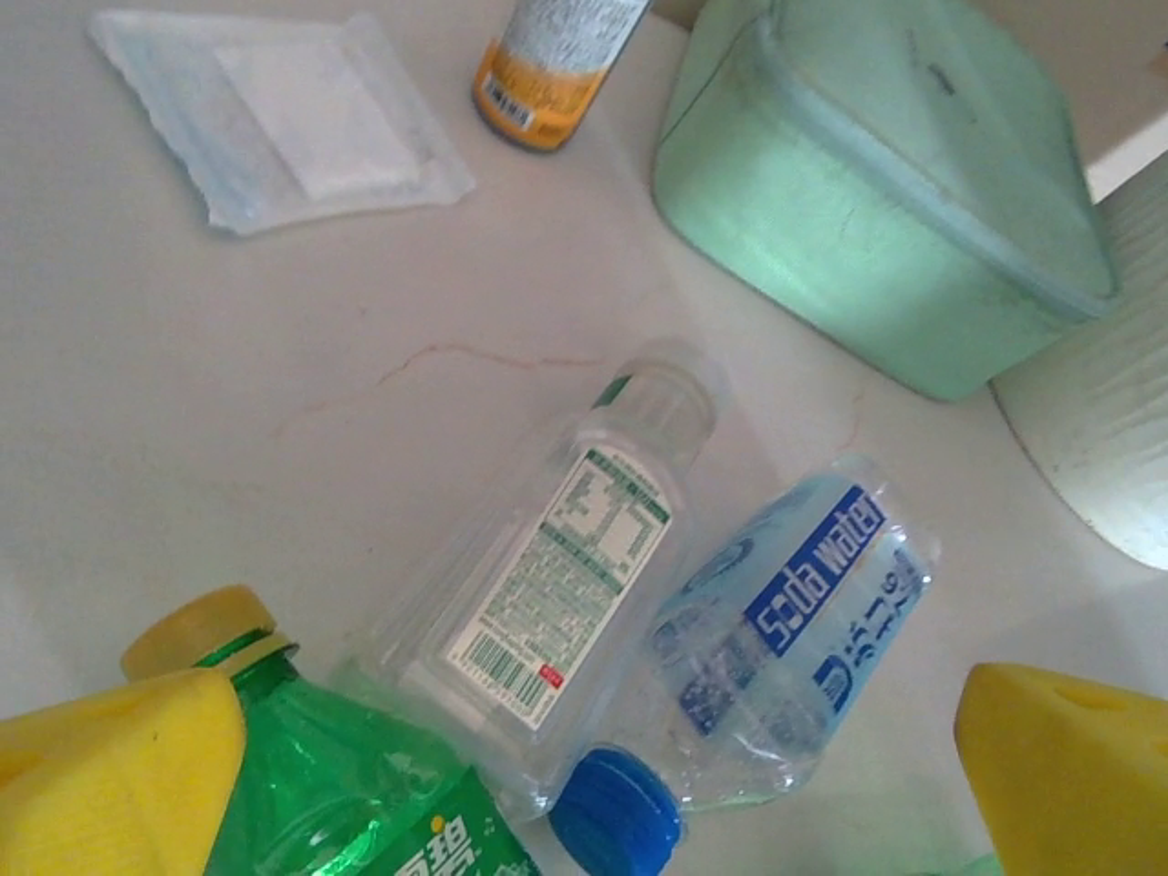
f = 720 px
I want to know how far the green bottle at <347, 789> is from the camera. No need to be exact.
about 14 centimetres
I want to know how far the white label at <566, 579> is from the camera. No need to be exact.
about 17 centimetres
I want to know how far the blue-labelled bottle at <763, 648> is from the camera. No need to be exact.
about 20 centimetres
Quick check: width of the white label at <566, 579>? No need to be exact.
about 3 centimetres
